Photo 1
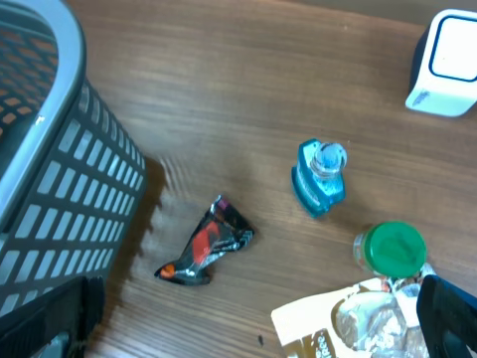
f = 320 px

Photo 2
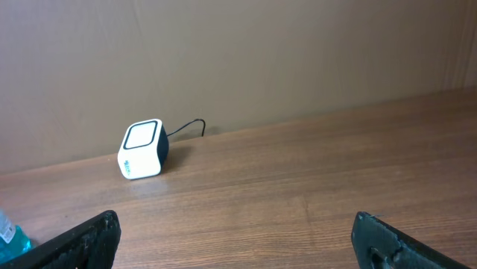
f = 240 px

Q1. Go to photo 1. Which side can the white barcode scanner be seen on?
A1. Right

